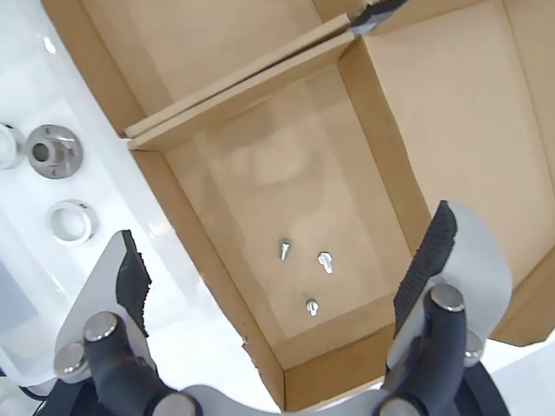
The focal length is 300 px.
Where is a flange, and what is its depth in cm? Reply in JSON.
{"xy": [54, 149], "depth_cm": 29.0}
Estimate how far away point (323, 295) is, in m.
0.355
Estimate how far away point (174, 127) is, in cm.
25.1
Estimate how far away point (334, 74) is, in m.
0.303
